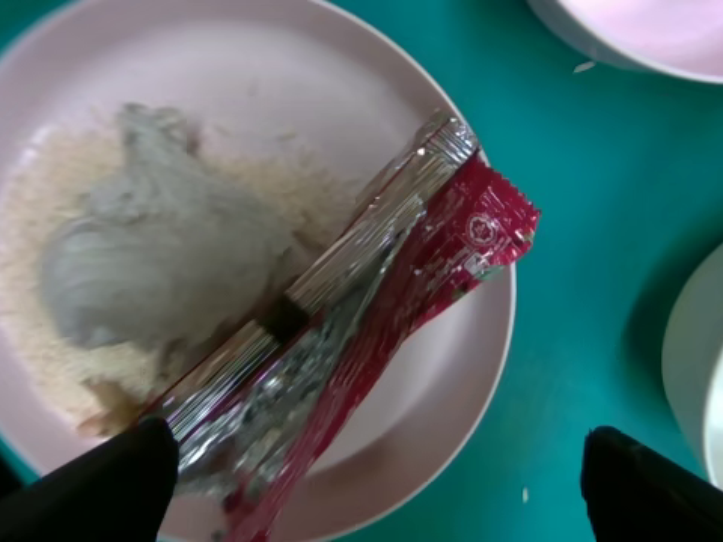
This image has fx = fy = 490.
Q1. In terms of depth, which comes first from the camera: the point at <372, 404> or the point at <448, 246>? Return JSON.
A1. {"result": "point at <448, 246>"}

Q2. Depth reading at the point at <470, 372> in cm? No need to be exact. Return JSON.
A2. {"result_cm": 16}

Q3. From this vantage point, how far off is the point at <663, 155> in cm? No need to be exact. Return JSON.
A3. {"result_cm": 15}

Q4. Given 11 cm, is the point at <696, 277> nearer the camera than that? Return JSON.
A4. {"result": false}

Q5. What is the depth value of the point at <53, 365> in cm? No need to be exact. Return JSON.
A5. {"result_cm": 18}

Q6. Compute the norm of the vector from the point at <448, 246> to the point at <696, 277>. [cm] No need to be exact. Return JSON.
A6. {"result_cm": 9}

